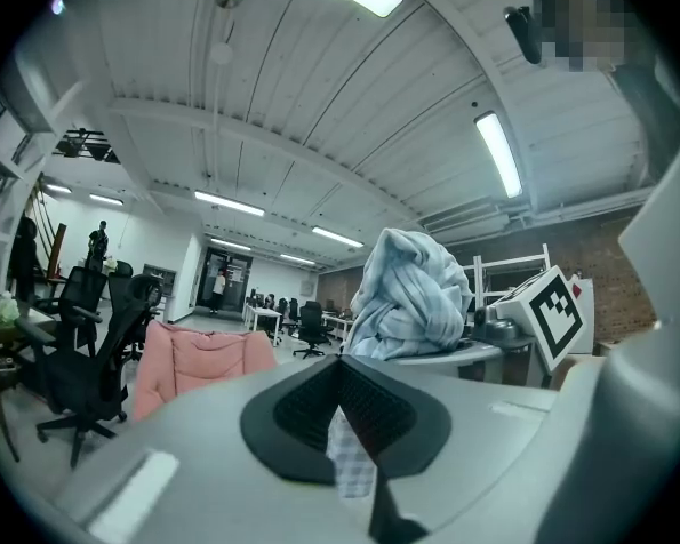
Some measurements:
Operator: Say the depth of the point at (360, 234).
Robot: 4.30 m.
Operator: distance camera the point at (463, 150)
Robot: 1.61 m.
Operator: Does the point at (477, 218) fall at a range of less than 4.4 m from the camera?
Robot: Yep.
